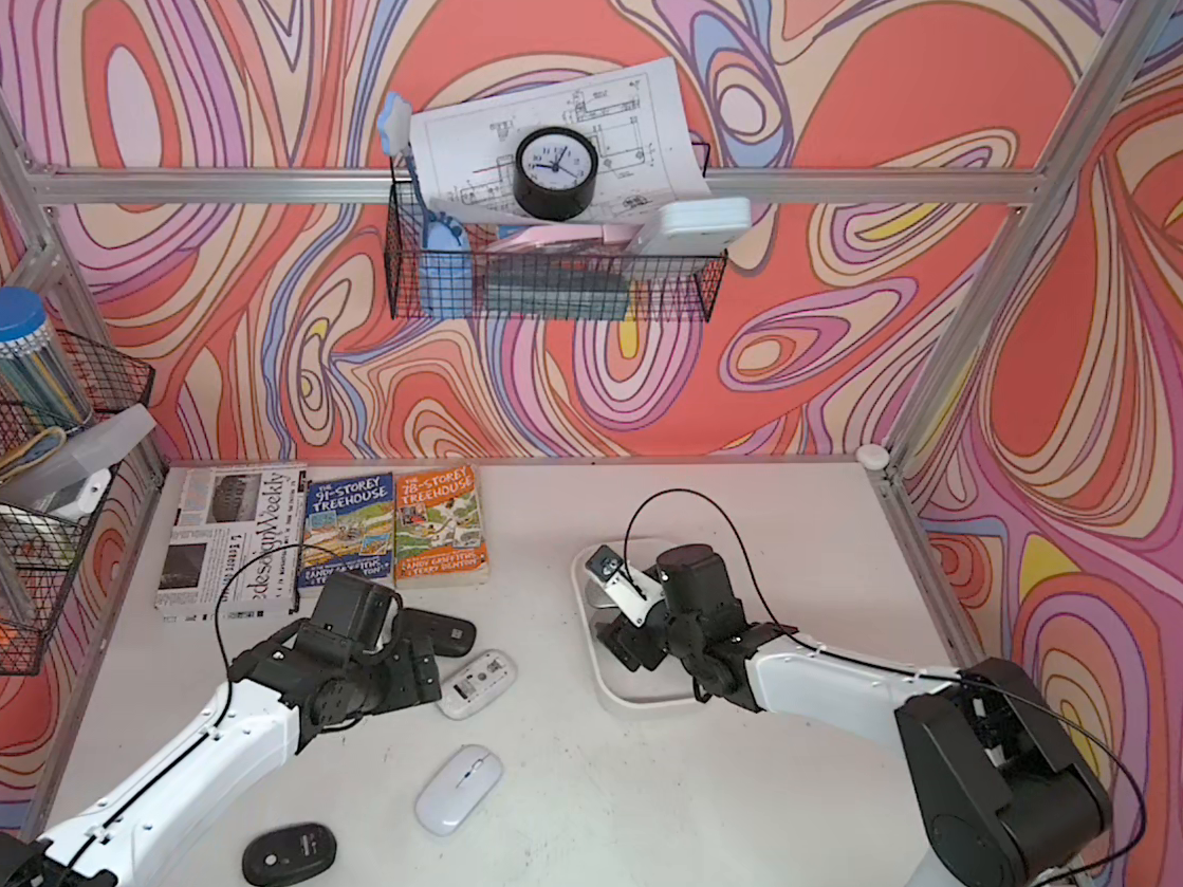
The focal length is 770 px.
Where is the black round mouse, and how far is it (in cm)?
(288, 855), 82.2 cm
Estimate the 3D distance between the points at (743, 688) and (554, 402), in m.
0.618
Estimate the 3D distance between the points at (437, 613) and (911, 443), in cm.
80.2
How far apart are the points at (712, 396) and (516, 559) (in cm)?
39.5
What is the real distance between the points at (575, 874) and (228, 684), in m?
0.472
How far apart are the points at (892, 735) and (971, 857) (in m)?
0.085
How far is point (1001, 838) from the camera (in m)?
0.466
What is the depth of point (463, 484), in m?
1.150
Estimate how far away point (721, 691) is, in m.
0.700
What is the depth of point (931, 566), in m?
1.159
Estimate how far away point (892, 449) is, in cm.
124.3
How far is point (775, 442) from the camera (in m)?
1.255
